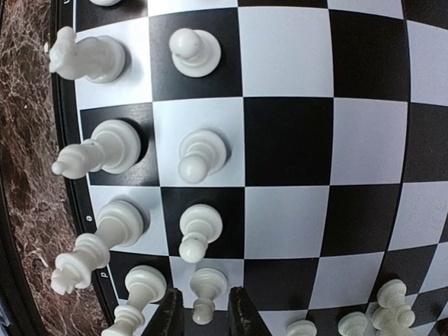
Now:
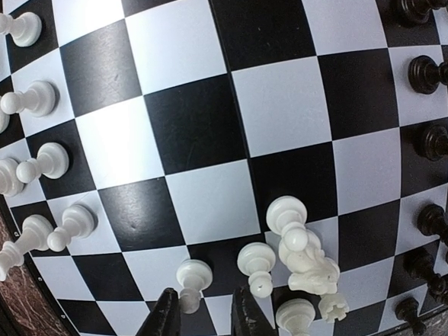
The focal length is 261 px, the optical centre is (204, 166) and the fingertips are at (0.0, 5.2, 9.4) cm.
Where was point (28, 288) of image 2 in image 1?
[79, 309]
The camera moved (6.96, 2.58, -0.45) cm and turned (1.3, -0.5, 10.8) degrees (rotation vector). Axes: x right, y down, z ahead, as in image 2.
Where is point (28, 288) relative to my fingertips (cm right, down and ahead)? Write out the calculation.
Match in image 1: (79, 309)
Lens distortion: too large to triangulate
Depth ≈ 15.5 cm
Right of the camera ≈ -13.6 cm
Down from the camera ≈ 9.4 cm
From the fingertips = (right, down, depth) − fingertips = (-13.6, 9.4, 15.5) − (0.0, 5.2, 9.4) = (-13.6, 4.2, 6.1) cm
Is that point where the fingertips would close? no
